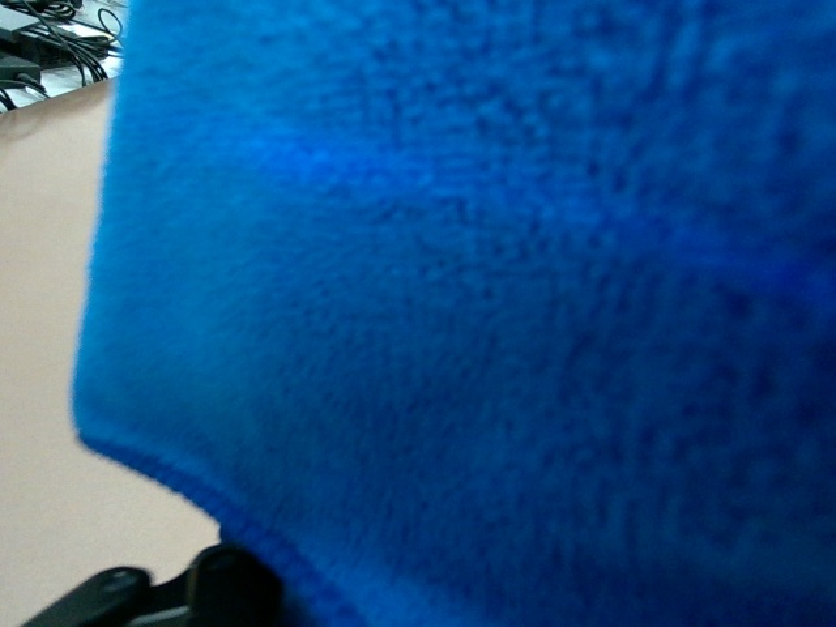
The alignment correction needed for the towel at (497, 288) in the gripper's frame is 24mm to the right and 74mm up.
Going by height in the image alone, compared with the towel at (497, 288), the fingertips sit lower.
